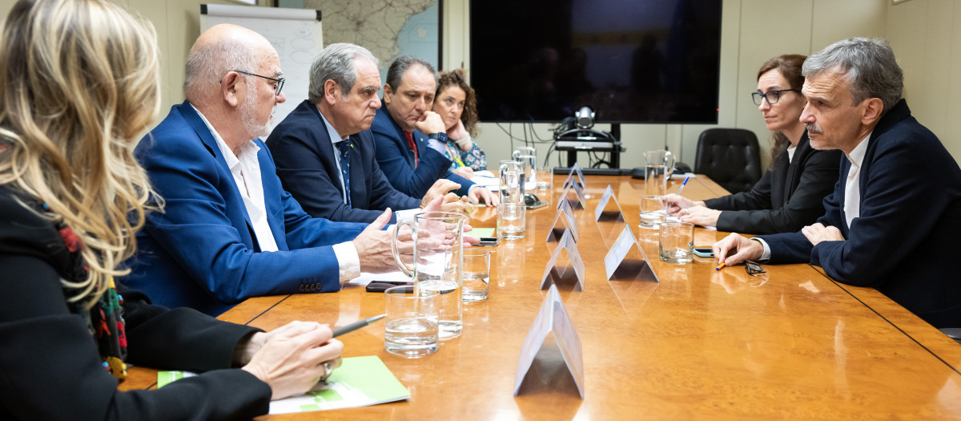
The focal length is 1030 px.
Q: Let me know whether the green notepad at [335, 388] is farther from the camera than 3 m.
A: No.
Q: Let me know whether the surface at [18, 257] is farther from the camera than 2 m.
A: No.
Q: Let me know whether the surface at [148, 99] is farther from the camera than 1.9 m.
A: No.
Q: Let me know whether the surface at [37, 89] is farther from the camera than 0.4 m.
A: Yes.
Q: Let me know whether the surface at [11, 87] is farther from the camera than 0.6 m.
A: Yes.
